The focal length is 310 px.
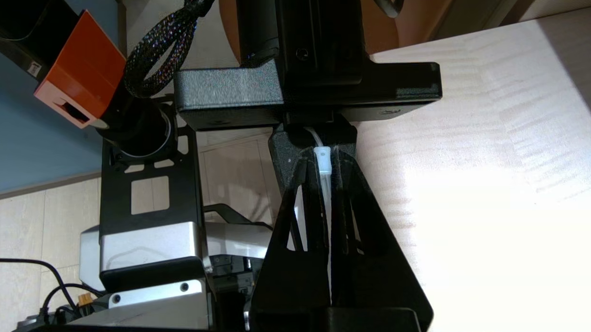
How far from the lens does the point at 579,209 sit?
0.827 feet

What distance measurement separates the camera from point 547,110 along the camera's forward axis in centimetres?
28.3

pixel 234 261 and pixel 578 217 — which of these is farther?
pixel 234 261

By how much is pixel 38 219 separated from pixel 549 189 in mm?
1486

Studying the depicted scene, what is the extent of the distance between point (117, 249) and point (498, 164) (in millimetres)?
491

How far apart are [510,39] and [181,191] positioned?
1.532 ft

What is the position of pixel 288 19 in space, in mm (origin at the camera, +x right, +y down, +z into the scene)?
(-3, -58, 120)

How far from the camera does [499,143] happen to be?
276mm

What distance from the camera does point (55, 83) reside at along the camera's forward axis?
0.298 metres

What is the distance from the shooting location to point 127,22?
1.464m

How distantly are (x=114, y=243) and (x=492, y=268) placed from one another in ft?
1.553

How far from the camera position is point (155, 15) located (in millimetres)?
1454

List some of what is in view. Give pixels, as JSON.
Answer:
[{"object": "slider", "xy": [321, 158]}]

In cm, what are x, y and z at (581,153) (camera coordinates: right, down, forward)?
(25.4, -1.2, 26.8)

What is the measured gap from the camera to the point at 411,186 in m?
0.272

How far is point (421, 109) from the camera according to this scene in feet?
0.968

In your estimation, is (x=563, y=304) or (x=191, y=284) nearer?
(x=563, y=304)
